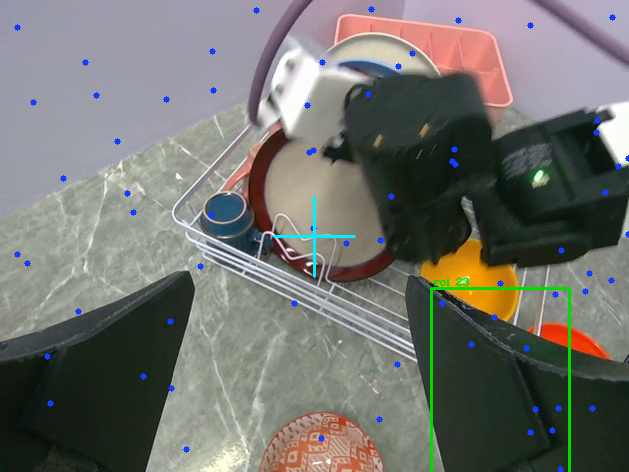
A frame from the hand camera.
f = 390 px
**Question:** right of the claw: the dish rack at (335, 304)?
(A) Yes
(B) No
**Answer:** A

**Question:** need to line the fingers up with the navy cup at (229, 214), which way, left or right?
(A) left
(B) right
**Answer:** A

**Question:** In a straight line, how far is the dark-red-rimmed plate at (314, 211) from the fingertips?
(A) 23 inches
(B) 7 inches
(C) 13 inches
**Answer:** C

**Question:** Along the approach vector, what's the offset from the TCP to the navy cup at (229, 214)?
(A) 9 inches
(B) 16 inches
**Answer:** A

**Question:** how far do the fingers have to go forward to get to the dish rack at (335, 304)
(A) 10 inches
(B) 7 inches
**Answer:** B

